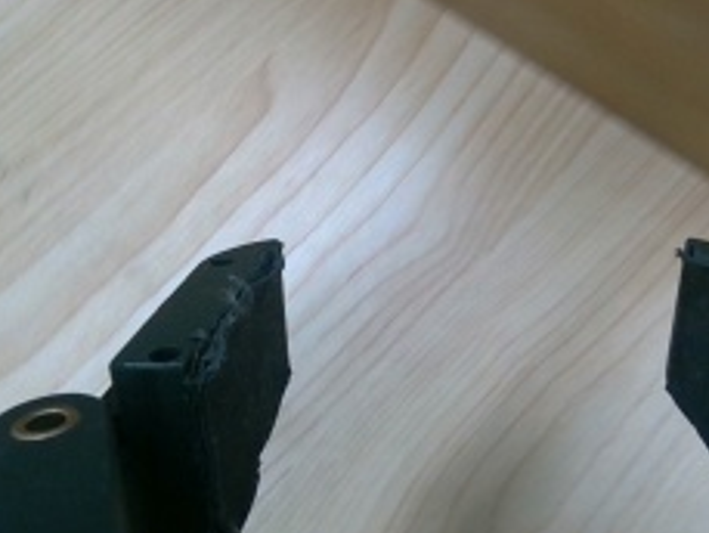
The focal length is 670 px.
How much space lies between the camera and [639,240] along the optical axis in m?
0.156

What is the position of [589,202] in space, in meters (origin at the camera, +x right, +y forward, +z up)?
(0.058, 0.162, 0.016)

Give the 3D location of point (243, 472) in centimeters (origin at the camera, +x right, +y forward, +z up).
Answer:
(-1.4, 8.6, -2.6)

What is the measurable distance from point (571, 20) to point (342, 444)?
112 millimetres

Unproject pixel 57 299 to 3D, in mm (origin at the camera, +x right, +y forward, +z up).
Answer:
(-73, 175, -8)

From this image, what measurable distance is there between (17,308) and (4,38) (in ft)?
0.287

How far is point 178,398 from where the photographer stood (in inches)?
2.93

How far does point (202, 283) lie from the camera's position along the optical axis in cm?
9.5

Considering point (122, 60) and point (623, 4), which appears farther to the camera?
point (122, 60)

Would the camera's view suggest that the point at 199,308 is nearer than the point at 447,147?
Yes

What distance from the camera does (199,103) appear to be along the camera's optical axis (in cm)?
19.3

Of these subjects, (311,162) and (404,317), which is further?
(311,162)

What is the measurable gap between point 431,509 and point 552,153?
0.093 m

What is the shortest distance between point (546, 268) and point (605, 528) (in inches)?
2.37

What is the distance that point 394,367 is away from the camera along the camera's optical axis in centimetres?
15.4

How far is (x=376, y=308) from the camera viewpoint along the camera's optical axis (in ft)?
0.526

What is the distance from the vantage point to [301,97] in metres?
0.188

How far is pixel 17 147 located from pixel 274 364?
0.133 m

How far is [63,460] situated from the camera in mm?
69

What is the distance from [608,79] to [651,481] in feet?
0.317

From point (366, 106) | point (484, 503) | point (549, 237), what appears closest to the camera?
point (484, 503)

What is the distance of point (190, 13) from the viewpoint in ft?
0.678

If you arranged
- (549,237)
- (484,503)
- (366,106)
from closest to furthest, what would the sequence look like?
(484,503) → (549,237) → (366,106)
